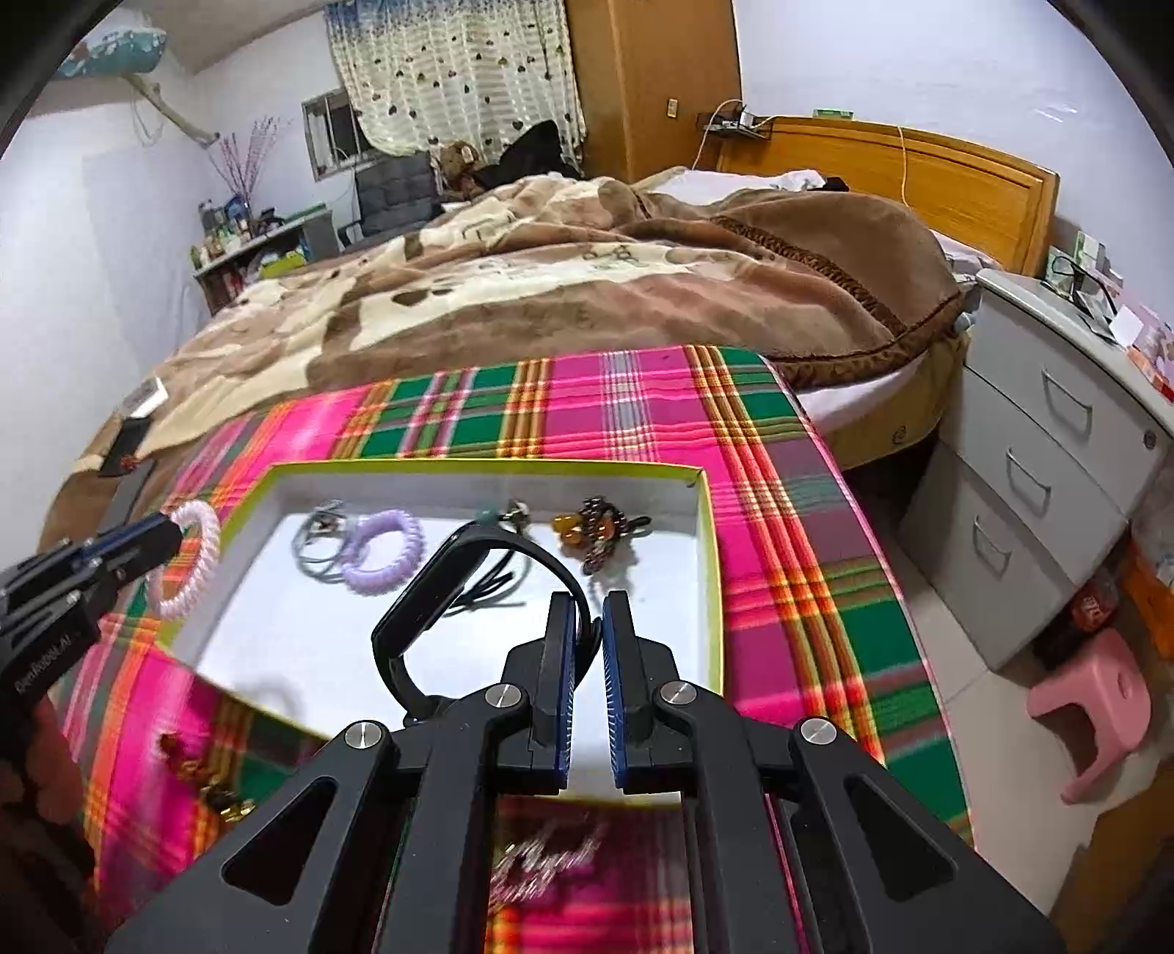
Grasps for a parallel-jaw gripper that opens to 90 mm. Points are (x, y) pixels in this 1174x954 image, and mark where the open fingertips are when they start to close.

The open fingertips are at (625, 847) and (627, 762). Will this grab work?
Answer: Yes

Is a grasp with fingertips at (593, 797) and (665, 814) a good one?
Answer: No

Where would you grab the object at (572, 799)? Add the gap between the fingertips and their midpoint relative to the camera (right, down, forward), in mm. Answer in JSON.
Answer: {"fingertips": [[616, 838], [626, 771]], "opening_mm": 27, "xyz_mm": [13, 111, 132]}

